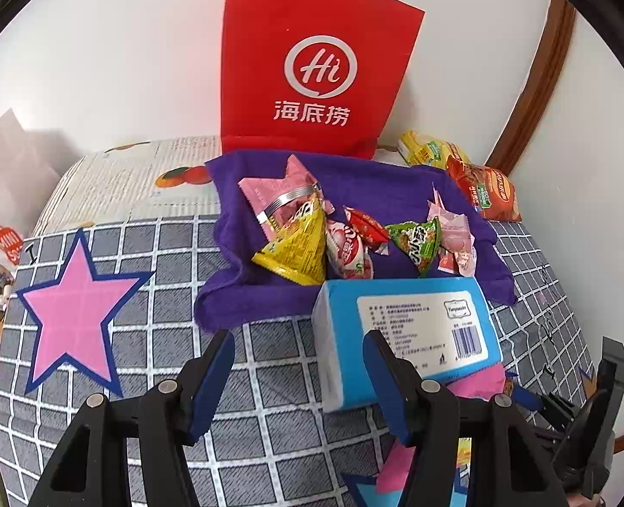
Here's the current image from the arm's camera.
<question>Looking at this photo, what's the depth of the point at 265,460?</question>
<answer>Around 6 inches</answer>
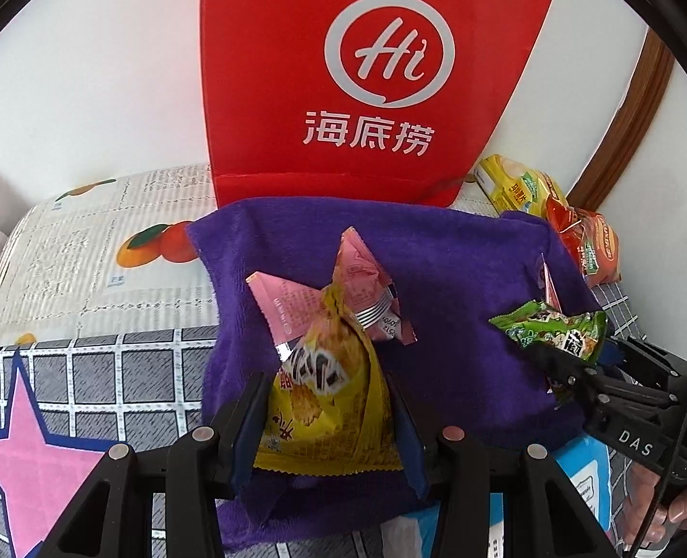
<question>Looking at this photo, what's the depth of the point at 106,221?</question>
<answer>Around 8 inches</answer>
